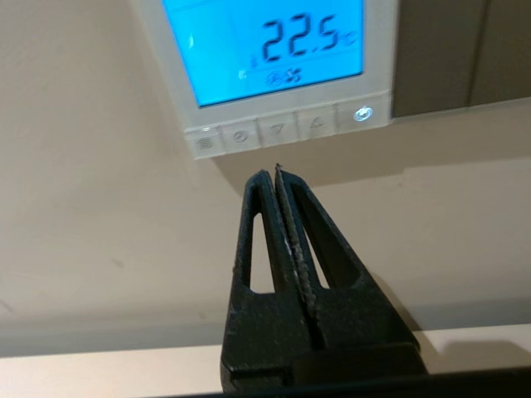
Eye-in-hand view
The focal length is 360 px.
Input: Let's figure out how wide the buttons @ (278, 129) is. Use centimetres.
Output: 1.5 centimetres
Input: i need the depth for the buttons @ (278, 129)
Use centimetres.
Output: 14.7 centimetres
